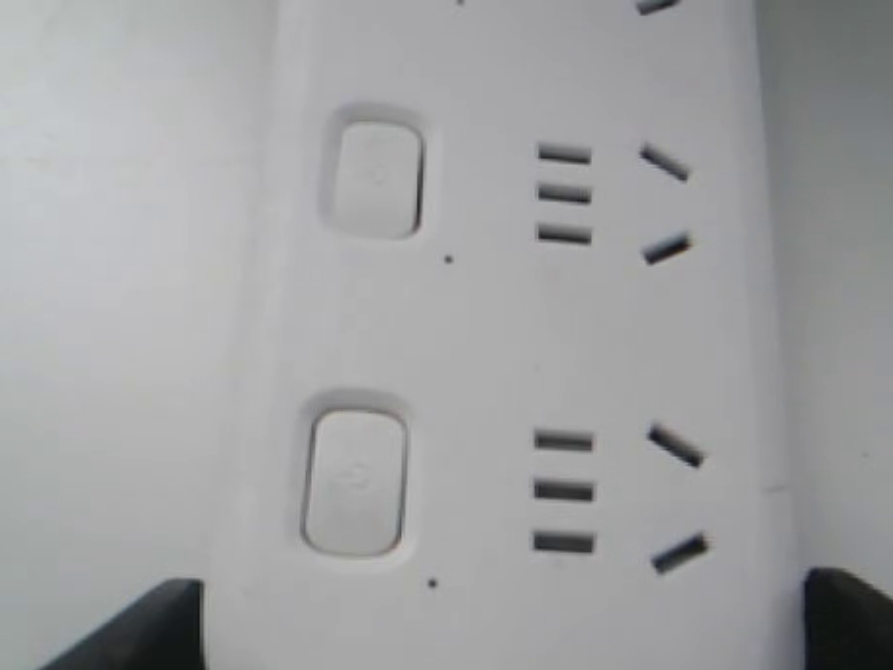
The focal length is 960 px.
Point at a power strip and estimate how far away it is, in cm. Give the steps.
Position in the image: (504, 563)
Endpoints: (241, 391), (778, 391)
Size in pixels = 778 − 241 = 537 px
True size ≈ 6.9 cm
Depth = focal length × true size ÷ size in pixels = 960 × 6.9 ÷ 537 = 12.3 cm
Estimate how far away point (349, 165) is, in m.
0.127
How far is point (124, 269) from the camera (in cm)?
14.8
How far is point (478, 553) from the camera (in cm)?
11.2
